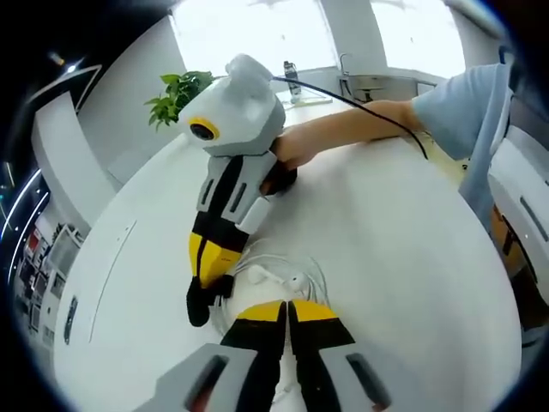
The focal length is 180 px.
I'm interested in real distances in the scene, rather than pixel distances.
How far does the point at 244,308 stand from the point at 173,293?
9.3 cm

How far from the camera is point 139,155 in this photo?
196.5 centimetres

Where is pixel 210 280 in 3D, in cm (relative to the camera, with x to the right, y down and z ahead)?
(-6.8, 5.8, 15.2)

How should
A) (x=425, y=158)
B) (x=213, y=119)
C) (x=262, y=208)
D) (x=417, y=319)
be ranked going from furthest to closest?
(x=425, y=158)
(x=262, y=208)
(x=213, y=119)
(x=417, y=319)

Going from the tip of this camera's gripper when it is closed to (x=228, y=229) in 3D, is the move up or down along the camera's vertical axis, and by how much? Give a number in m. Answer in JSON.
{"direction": "up", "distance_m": 0.040}

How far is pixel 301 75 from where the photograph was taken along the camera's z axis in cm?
143.8

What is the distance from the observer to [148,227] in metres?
0.279

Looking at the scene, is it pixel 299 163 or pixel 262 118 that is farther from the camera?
pixel 299 163

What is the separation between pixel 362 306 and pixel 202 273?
0.139m

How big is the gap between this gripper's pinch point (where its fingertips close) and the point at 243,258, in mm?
64

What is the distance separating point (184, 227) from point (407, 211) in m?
0.292

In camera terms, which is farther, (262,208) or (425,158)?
(425,158)

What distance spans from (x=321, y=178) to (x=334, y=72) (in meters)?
1.915

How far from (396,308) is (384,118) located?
0.275 m

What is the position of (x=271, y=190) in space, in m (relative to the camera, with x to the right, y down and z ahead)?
(-0.014, -0.033, 0.212)

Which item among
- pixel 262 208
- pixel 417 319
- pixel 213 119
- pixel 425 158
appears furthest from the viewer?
pixel 425 158

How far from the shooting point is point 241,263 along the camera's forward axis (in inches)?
6.76

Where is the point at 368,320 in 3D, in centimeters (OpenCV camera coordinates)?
(6.1, 7.4, 10.5)

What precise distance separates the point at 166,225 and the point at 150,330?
181mm

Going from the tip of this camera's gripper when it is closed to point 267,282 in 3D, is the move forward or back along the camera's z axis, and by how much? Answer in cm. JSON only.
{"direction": "forward", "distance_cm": 2.6}

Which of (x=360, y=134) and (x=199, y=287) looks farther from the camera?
(x=360, y=134)

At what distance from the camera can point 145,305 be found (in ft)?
0.512

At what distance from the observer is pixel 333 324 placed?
3.07 inches

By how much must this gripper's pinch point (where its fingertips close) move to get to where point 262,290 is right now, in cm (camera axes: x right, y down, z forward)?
(-1.5, 1.2, 2.1)

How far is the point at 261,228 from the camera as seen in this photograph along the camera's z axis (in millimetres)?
198

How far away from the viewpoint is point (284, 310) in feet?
0.330

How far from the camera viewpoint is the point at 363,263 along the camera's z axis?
0.453 ft
